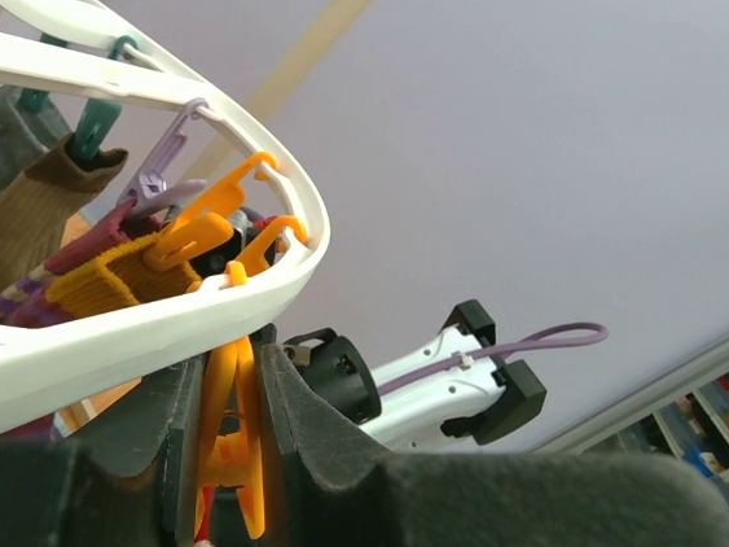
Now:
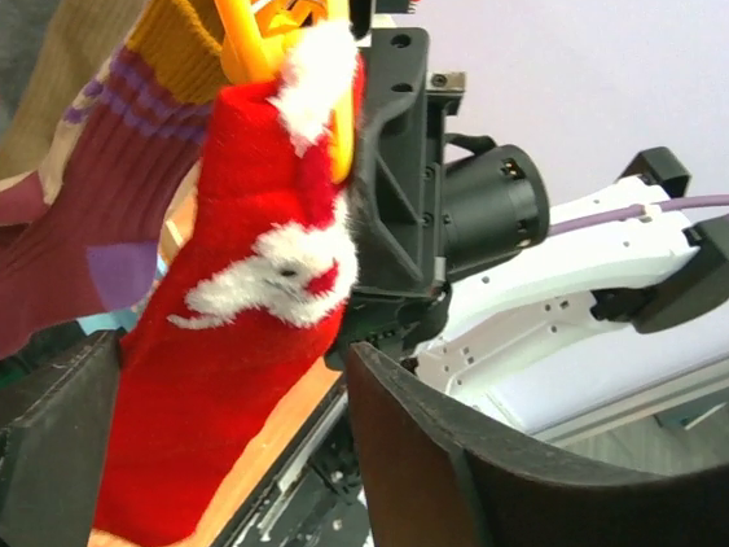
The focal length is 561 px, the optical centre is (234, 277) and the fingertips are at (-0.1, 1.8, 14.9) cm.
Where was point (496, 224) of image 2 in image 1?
[340, 406]
